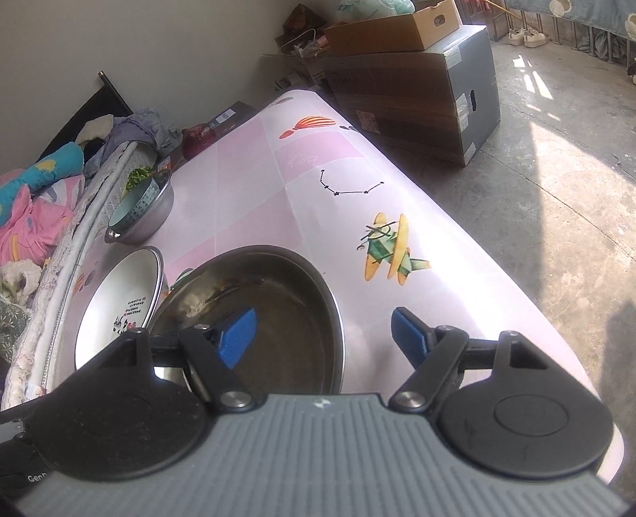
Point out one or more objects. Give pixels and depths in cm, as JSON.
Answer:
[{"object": "yellow-and-green plane", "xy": [392, 249], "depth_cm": 21.3}]

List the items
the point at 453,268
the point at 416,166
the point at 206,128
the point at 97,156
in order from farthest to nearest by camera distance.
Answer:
the point at 97,156, the point at 416,166, the point at 206,128, the point at 453,268

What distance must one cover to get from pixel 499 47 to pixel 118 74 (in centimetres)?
251.7

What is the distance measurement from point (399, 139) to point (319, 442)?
43.96 inches

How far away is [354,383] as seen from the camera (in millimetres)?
160

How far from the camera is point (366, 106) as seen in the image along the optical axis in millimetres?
1030

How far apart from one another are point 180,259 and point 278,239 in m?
0.150

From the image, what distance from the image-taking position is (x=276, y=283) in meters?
0.195

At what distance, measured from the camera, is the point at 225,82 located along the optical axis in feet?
5.371

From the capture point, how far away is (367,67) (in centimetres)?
86.1

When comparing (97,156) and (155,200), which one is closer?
(155,200)

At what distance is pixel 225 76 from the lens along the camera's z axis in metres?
1.613

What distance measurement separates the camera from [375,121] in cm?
105.6

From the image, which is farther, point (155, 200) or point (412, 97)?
point (412, 97)

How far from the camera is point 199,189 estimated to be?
44.5 centimetres

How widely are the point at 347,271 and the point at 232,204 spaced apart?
0.211m

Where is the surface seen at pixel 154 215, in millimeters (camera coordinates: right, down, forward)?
(-262, -44, 408)

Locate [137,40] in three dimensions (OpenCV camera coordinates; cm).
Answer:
(-114.9, -126.0, 124.1)
